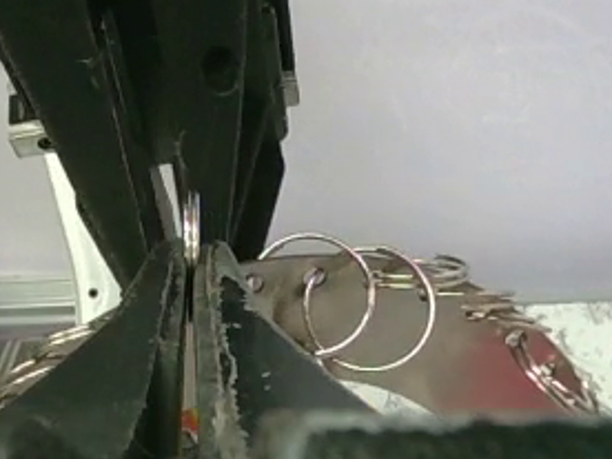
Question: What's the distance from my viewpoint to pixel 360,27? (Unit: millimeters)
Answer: 740

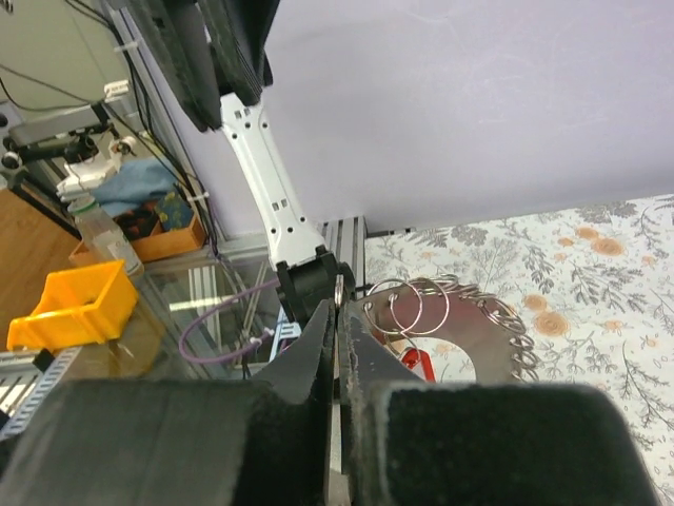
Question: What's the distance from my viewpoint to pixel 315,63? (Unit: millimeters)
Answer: 637

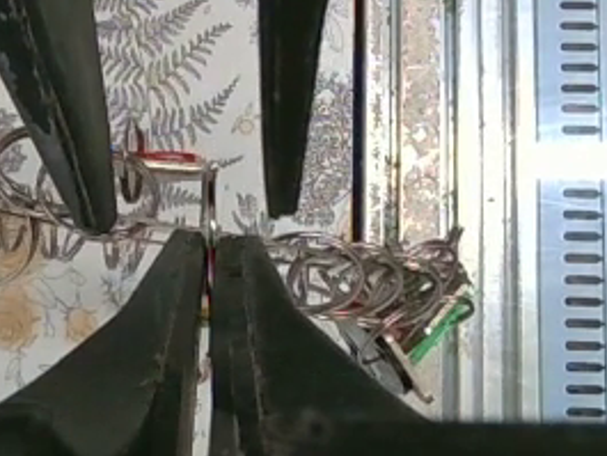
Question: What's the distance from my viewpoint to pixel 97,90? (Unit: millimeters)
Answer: 144

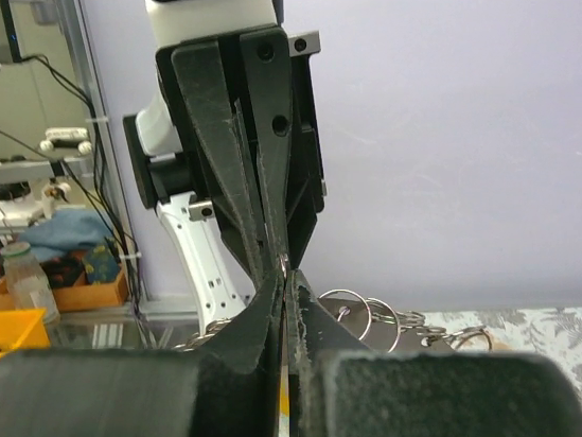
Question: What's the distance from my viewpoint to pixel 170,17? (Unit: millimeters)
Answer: 177

